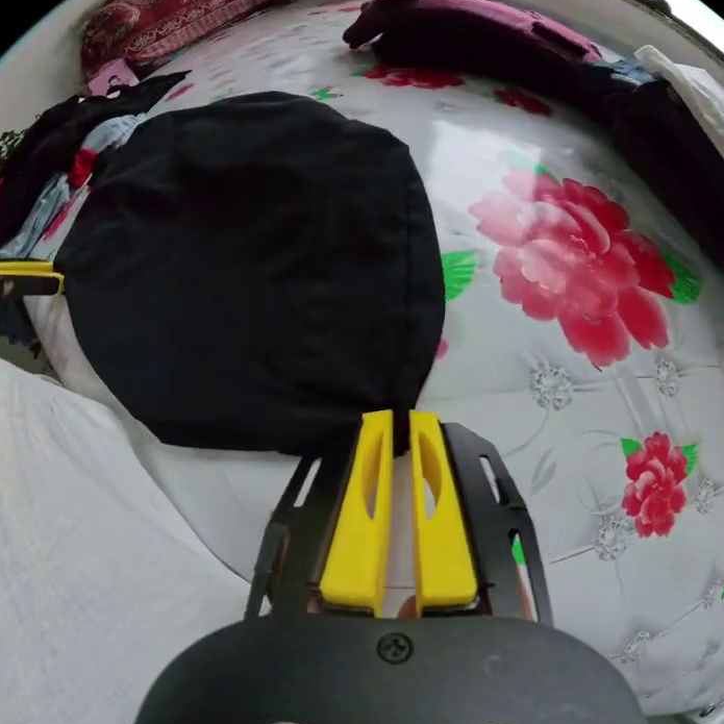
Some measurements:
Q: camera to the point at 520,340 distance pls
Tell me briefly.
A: The z-distance from the camera to the point at 520,340 is 22.9 cm.
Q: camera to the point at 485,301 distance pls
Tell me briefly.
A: The z-distance from the camera to the point at 485,301 is 24.3 cm.
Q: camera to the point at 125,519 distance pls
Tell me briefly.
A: The z-distance from the camera to the point at 125,519 is 22.3 cm.
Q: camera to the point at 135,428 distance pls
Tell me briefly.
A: The z-distance from the camera to the point at 135,428 is 25.4 cm.
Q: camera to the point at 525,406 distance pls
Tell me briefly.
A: The z-distance from the camera to the point at 525,406 is 21.2 cm.
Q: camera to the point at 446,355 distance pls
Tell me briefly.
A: The z-distance from the camera to the point at 446,355 is 23.3 cm.
